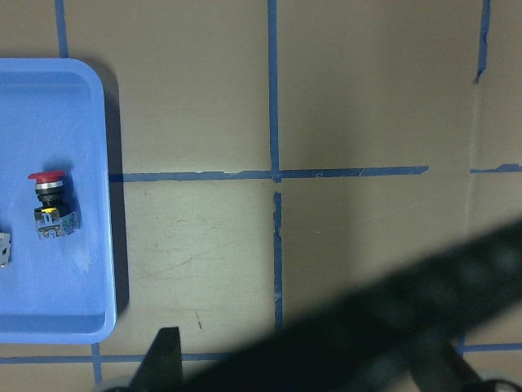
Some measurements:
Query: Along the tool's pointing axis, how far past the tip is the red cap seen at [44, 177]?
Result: The red cap seen at [44, 177] lies ahead of the gripper tips, along the gripper axis, by 273 mm.
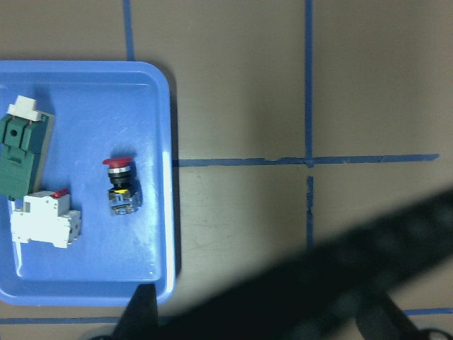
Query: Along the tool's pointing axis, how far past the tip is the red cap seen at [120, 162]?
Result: The red cap seen at [120, 162] lies ahead of the gripper tips, along the gripper axis, by 282 mm.
